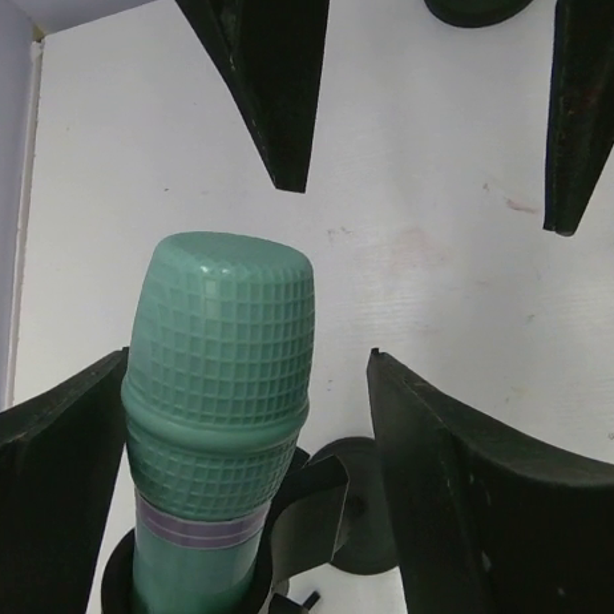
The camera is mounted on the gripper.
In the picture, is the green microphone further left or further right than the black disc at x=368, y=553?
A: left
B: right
A
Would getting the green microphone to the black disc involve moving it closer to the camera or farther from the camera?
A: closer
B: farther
B
